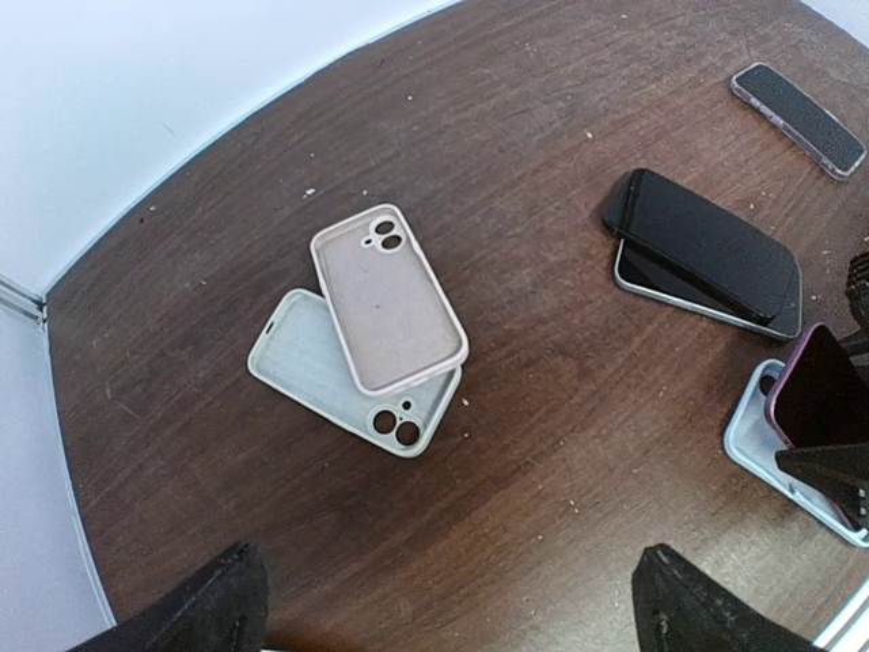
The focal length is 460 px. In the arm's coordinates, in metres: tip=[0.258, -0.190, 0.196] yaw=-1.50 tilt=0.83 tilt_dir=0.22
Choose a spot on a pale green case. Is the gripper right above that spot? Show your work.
Pale green case: at (312, 367)
Going straight down, the gripper lands at: (502, 541)
Gap right in the picture ≈ -0.130 m
Gap up in the picture ≈ 0.116 m
Picture right, in the arm's axes = (cos(yaw), sin(yaw)) = (cos(-1.50), sin(-1.50)) = (0.071, -0.997)
Picture up, in the arm's axes = (-sin(yaw), cos(yaw)) = (0.997, 0.071)
Move = gap right × picture right + gap up × picture up = -0.130 × (0.071, -0.997) + 0.116 × (0.997, 0.071) = (0.106, 0.138) m
Target = tip + move = (0.258, -0.190) + (0.106, 0.138) = (0.364, -0.052) m
Length of the move = √(0.106² + 0.138²) = 0.174 m
Lined up (within 0.02 m)? 0.174 ≥ 0.02, so no
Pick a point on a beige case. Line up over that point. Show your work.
Beige case: at (387, 299)
Going straight down, the gripper lands at: (502, 541)
Gap right in the picture ≈ -0.073 m
Gap up in the picture ≈ 0.160 m
Picture right, in the arm's axes = (cos(yaw), sin(yaw)) = (cos(-1.50), sin(-1.50)) = (0.071, -0.997)
Picture up, in the arm's axes = (-sin(yaw), cos(yaw)) = (0.997, 0.071)
Move = gap right × picture right + gap up × picture up = -0.073 × (0.071, -0.997) + 0.160 × (0.997, 0.071) = (0.154, 0.084) m
Target = tip + move = (0.258, -0.190) + (0.154, 0.084) = (0.412, -0.106) m
Length of the move = √(0.154² + 0.084²) = 0.175 m
Already lined up (within 0.02 m)? 0.175 ≥ 0.02, so no
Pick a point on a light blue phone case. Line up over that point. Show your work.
Light blue phone case: at (750, 438)
Going straight down, the gripper lands at: (502, 541)
Gap right in the picture ≈ 0.167 m
Gap up in the picture ≈ 0.050 m
Picture right, in the arm's axes = (cos(yaw), sin(yaw)) = (cos(-1.50), sin(-1.50)) = (0.071, -0.997)
Picture up, in the arm's axes = (-sin(yaw), cos(yaw)) = (0.997, 0.071)
Move = gap right × picture right + gap up × picture up = 0.167 × (0.071, -0.997) + 0.050 × (0.997, 0.071) = (0.062, -0.163) m
Target = tip + move = (0.258, -0.190) + (0.062, -0.163) = (0.320, -0.353) m
Length of the move = √(0.062² + (-0.163)²) = 0.174 m
Already lined up (within 0.02 m)? 0.174 ≥ 0.02, so no
